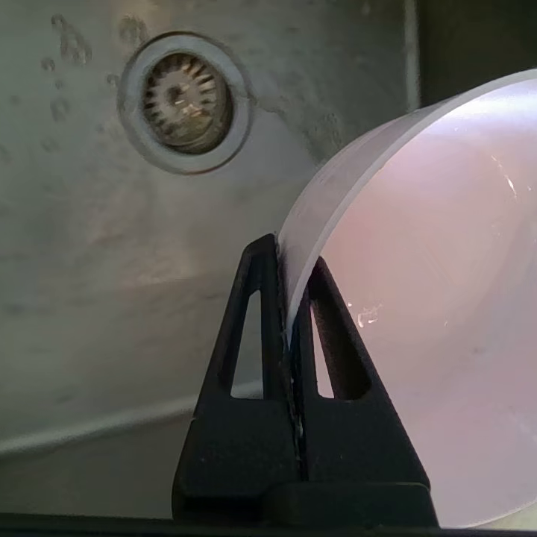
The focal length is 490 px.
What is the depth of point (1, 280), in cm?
37.0
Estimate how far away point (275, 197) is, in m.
0.446
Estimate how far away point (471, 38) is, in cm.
40.5
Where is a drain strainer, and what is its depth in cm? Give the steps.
Pixel: (184, 95)
Opposite edges: (184, 33), (184, 172)
Size in the image = 172 - 33 = 139 px
True size ≈ 10.9 cm
Depth = focal length * true size / size in the image = 490 * 10.9 / 139 = 38.4 cm
